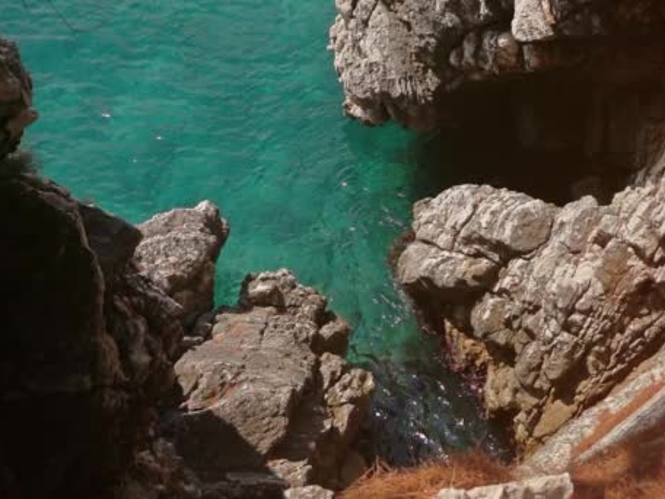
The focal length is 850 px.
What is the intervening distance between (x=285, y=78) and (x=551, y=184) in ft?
37.9

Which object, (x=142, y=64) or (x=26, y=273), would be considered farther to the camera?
(x=142, y=64)

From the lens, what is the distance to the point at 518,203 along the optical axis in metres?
18.6

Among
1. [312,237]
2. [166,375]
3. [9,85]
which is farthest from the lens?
[312,237]

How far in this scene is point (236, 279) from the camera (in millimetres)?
24617

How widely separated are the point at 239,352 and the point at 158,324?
608 cm

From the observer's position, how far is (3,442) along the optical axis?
832cm

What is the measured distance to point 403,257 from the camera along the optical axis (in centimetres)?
2090

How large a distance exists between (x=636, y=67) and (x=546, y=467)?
9843mm

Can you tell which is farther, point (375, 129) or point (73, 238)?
point (375, 129)

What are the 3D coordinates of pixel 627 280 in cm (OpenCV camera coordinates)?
(577, 61, 1634)

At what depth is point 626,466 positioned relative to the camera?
11.1m

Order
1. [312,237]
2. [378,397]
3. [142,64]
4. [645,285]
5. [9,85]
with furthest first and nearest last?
[142,64] → [312,237] → [378,397] → [645,285] → [9,85]

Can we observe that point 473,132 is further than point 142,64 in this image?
No

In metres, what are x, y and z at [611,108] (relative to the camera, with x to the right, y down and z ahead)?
(6.84, -3.45, 20.51)

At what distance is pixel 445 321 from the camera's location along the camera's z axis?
20585mm

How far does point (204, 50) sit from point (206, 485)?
22.0 metres

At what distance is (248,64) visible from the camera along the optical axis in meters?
30.6

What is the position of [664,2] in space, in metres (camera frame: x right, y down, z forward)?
(6.31, -4.71, 15.89)

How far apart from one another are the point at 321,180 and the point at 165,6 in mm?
11389

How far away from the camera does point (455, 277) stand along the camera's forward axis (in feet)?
62.6

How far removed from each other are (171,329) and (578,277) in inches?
357

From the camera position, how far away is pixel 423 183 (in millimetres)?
25434
